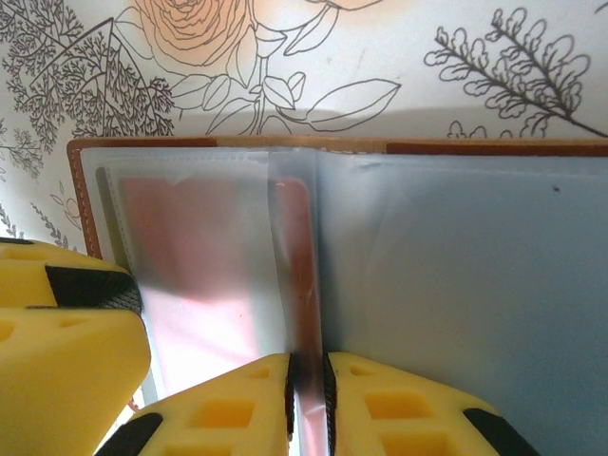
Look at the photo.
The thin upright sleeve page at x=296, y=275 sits 9 centimetres from the camera.
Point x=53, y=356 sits 6 centimetres from the camera.
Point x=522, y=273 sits 6 centimetres from the camera.
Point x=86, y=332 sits 7 centimetres from the camera.
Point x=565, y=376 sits 7 centimetres from the camera.
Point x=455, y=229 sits 7 centimetres from the camera.
